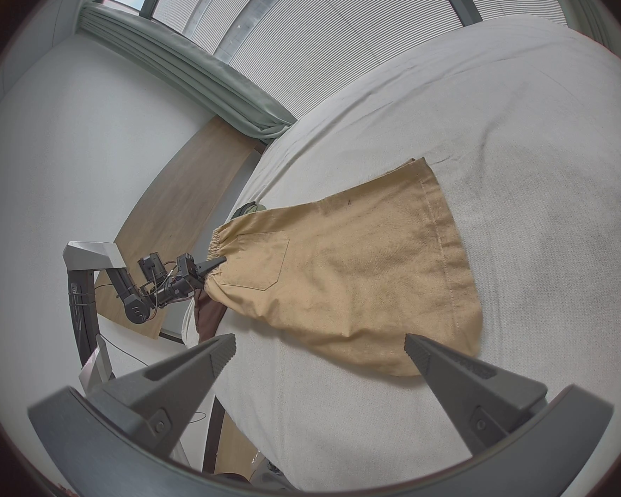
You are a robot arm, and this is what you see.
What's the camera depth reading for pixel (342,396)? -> 164 mm
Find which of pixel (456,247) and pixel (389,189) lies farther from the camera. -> pixel (389,189)
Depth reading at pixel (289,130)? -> 1112 mm
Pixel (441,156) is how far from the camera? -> 201 mm
